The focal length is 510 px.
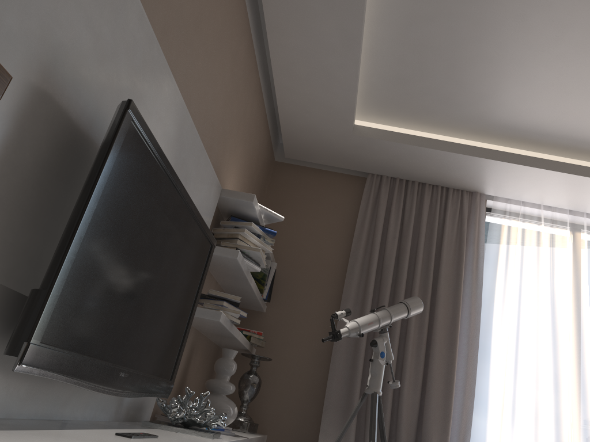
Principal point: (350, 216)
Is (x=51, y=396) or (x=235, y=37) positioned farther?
(x=235, y=37)

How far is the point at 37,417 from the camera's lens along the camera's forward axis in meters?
1.41

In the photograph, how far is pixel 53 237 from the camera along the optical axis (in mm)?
1325

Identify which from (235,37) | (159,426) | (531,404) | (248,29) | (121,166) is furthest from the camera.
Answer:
(531,404)

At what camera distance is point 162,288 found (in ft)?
5.84

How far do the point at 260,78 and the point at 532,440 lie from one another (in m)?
3.09

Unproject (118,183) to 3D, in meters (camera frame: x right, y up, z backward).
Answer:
(-0.61, 0.09, -1.33)

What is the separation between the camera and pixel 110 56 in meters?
1.44

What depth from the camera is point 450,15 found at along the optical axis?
2.78 meters

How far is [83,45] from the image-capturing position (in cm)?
130

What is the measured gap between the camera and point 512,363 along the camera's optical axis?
377 centimetres

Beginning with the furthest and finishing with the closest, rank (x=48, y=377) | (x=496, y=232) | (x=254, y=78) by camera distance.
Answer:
(x=496, y=232) → (x=254, y=78) → (x=48, y=377)

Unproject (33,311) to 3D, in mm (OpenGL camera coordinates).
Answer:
(-689, -208, -1099)

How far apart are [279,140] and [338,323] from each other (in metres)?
1.65

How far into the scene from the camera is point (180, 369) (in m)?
2.76

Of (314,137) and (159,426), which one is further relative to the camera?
(314,137)

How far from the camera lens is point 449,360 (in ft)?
11.7

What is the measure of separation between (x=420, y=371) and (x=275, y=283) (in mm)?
1275

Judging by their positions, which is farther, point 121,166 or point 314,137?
point 314,137

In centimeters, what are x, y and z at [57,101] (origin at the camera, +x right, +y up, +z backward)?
(-72, 28, -124)

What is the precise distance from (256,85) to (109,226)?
212 centimetres

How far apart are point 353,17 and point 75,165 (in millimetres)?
1771

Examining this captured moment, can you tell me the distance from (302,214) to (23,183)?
3.01 meters
